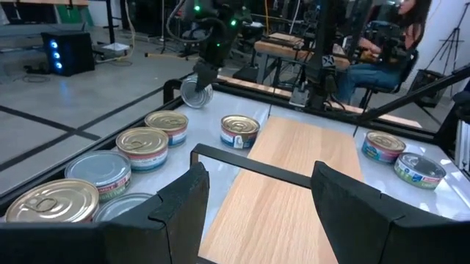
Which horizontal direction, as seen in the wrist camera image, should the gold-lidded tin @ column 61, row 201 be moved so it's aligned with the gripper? right
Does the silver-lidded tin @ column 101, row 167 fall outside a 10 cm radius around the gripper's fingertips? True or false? true
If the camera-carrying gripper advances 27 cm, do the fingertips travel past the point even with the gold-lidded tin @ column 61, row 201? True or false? true
